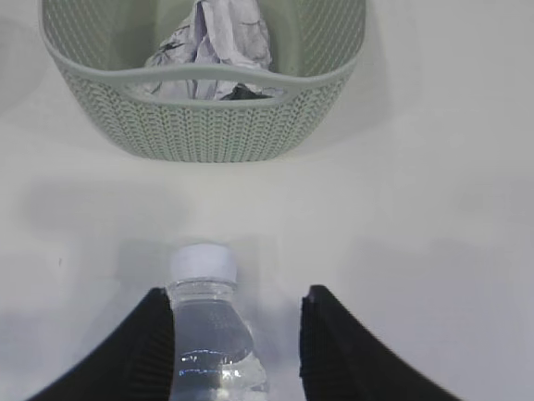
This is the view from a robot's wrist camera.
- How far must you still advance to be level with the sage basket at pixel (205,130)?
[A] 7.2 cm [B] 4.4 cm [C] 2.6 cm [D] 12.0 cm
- [D]
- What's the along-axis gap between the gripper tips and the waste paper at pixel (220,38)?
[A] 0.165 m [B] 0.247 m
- [A]
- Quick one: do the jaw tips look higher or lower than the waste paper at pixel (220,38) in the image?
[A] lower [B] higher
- [A]
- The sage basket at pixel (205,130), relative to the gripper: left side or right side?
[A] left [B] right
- [A]
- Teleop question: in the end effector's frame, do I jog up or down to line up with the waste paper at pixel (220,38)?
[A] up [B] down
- [A]
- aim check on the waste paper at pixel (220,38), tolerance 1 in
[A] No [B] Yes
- [A]
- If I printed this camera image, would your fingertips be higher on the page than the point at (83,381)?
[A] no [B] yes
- [B]
